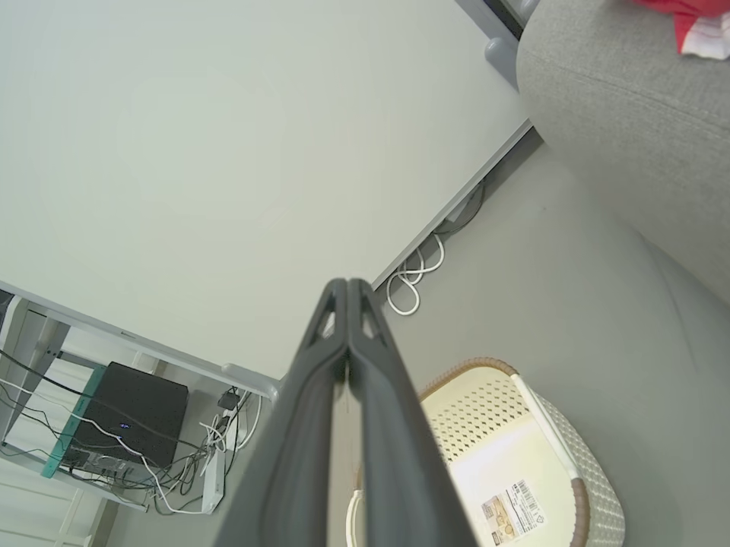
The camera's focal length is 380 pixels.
Is it the point at (194, 402) or the point at (704, 197) that's farther from the camera? Answer in a sentence.

That would be the point at (194, 402).

What depth would a depth sensor at the camera report for the point at (206, 442)? No need to be exact. Answer in a sentence.

The depth is 146 centimeters.

Estimate the distance between the camera and the point at (155, 118). No need to be exact. Answer in a sentence.

The depth is 61 centimeters.

